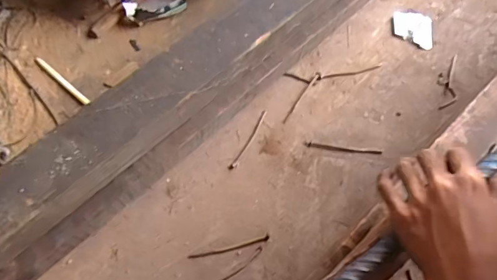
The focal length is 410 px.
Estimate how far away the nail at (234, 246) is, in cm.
51.3
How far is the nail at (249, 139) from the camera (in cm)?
57.9
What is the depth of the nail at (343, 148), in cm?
56.6
